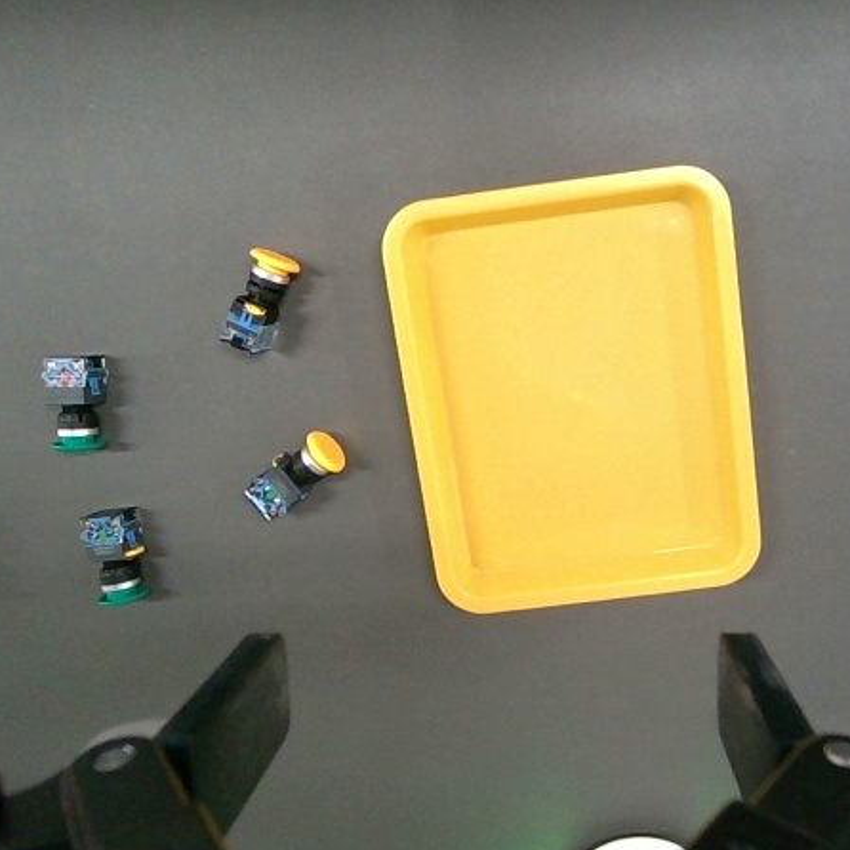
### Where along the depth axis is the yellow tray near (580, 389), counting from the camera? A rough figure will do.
60 centimetres

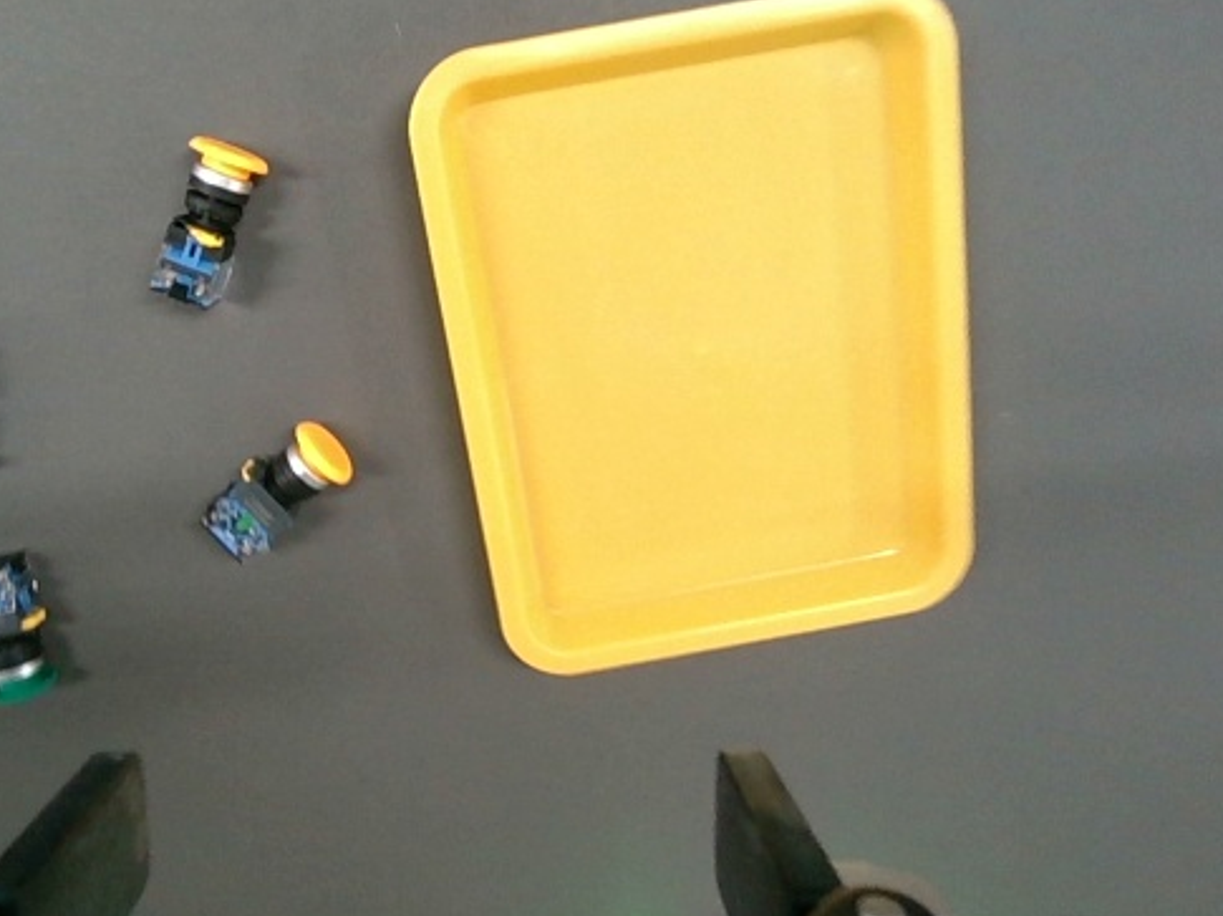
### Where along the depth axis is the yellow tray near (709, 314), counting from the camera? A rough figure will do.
52 centimetres

